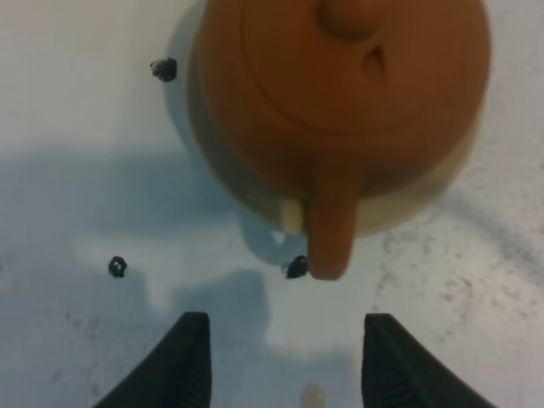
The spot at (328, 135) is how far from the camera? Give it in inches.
Roughly 5.5 inches.
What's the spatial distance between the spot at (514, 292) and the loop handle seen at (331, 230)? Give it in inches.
Roughly 3.4 inches.
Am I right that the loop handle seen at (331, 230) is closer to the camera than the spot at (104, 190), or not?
Yes.
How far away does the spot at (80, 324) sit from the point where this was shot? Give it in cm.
Roughly 19.3 centimeters.
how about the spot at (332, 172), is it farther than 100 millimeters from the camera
Yes.
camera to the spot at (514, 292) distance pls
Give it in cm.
Roughly 18.9 centimeters.
